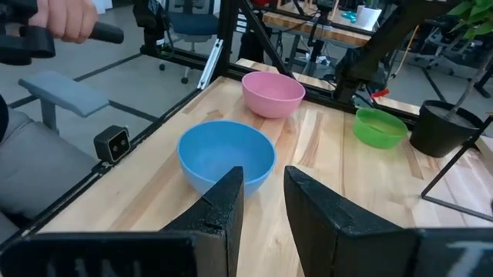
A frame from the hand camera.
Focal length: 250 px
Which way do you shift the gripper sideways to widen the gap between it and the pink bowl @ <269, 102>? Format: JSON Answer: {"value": "left"}
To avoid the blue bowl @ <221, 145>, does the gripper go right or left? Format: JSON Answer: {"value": "right"}
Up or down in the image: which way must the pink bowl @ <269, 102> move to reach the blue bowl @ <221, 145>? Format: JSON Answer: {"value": "down"}
